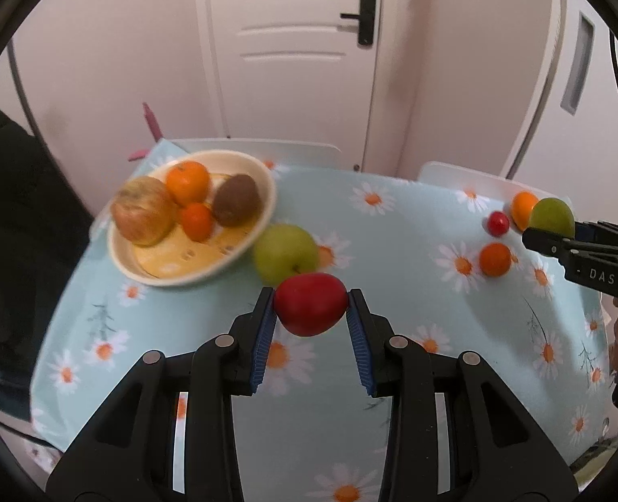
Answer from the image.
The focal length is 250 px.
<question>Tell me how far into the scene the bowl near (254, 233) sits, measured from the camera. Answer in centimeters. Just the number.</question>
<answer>20.7</answer>
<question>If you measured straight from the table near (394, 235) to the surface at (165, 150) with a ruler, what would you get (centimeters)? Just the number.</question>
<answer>32.9</answer>
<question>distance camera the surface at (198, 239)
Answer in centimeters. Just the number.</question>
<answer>23.0</answer>
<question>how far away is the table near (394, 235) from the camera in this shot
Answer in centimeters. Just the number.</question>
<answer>25.1</answer>
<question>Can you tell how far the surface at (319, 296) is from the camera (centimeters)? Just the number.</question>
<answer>10.5</answer>
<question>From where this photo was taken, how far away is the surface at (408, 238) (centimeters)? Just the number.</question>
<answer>24.8</answer>
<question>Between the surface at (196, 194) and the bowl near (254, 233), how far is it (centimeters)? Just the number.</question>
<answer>10.3</answer>
